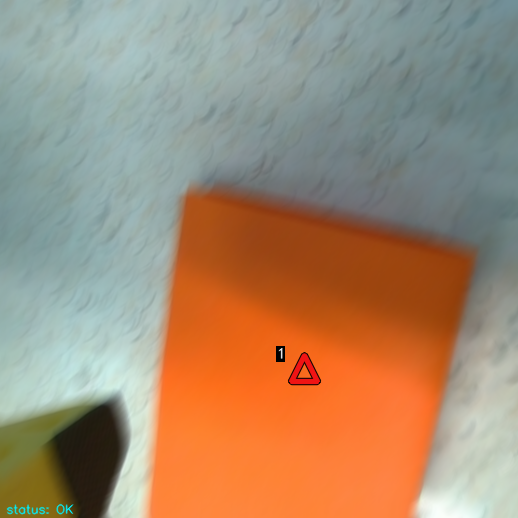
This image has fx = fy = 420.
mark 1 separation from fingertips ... 4 cm
